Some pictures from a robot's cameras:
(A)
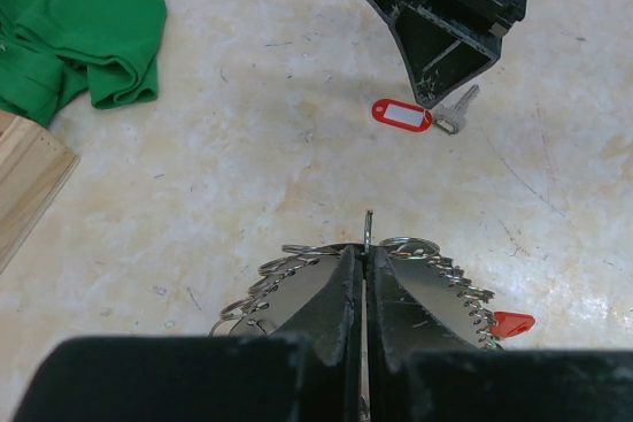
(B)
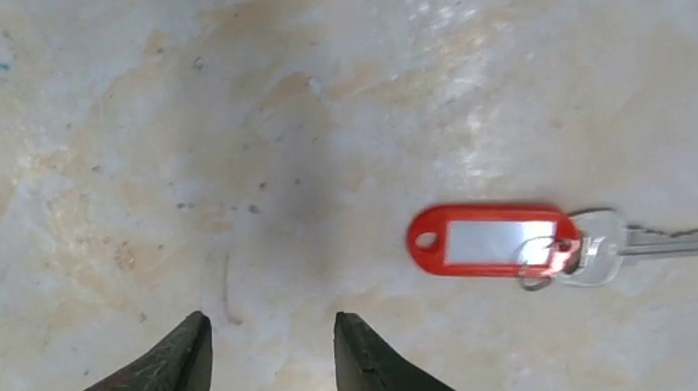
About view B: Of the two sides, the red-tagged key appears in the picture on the right.
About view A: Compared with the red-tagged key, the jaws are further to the left in the image.
